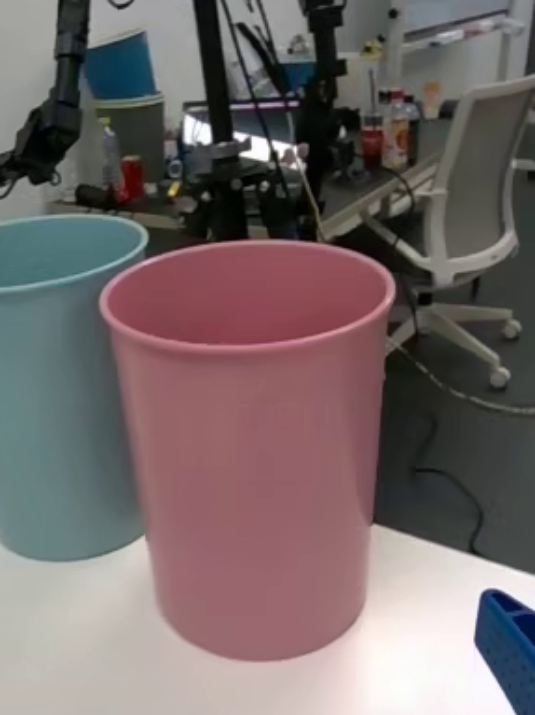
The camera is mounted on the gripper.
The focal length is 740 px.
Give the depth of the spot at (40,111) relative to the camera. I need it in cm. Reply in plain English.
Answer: In this image, the depth of the spot at (40,111) is roughly 92.3cm.
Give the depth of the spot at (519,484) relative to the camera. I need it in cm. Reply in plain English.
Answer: In this image, the depth of the spot at (519,484) is roughly 199.1cm.
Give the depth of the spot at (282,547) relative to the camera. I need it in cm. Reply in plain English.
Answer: In this image, the depth of the spot at (282,547) is roughly 40.8cm.
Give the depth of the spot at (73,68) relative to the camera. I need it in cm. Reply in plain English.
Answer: In this image, the depth of the spot at (73,68) is roughly 91.3cm.
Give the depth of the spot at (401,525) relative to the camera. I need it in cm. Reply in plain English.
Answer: In this image, the depth of the spot at (401,525) is roughly 183.8cm.
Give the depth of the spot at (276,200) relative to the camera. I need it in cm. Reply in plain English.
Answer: In this image, the depth of the spot at (276,200) is roughly 103.3cm.
